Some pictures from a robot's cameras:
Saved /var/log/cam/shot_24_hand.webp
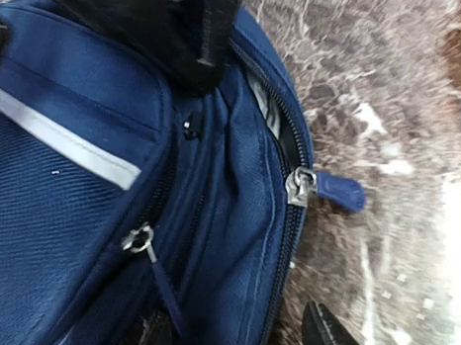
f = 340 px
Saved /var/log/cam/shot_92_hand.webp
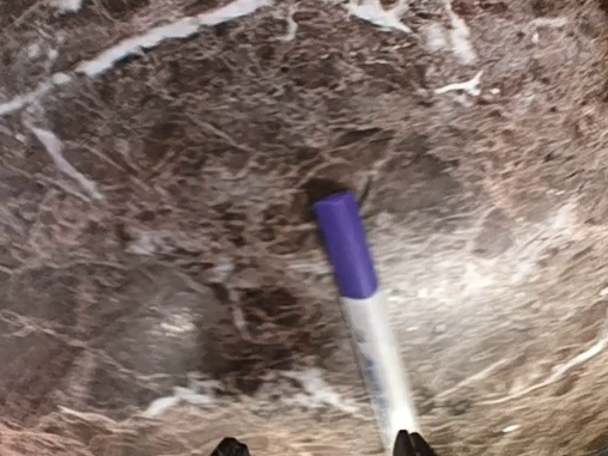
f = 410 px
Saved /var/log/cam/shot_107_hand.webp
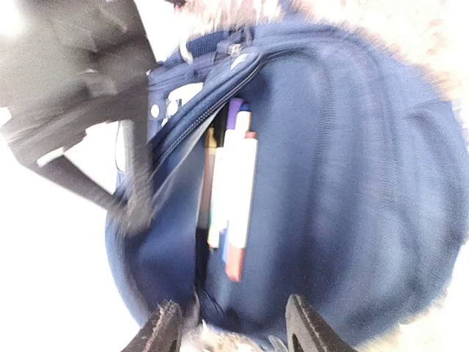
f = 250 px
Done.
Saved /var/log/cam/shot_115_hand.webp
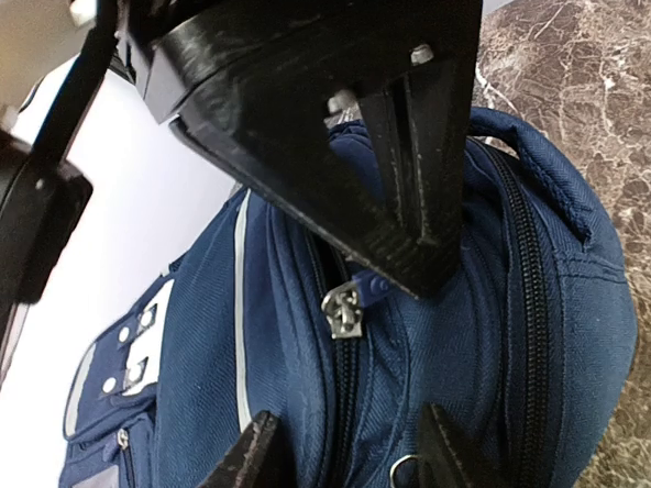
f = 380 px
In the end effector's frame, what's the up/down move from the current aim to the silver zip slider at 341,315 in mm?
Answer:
up by 25
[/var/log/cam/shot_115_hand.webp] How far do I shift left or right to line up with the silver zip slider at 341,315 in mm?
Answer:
left by 3
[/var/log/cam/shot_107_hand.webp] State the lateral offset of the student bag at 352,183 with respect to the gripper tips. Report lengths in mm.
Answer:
right by 74
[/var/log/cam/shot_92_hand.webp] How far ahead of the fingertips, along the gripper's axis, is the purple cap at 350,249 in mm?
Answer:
43
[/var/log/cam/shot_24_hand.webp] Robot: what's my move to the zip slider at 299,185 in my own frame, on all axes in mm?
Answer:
right by 24, up by 21, forward by 46
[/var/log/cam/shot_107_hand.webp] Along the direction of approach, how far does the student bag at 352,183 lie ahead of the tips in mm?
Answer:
67
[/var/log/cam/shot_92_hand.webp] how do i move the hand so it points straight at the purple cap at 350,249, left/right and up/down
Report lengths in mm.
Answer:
right by 8, up by 36
